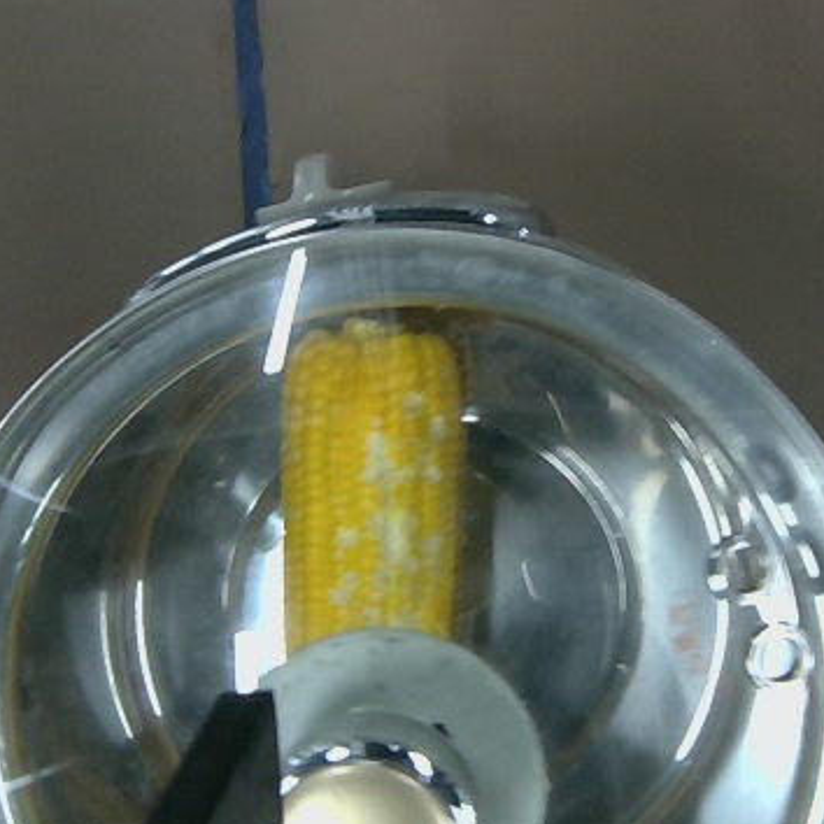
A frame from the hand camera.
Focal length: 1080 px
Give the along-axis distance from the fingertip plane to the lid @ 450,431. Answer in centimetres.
About 15.1 cm.

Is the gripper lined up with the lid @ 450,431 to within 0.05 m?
Yep

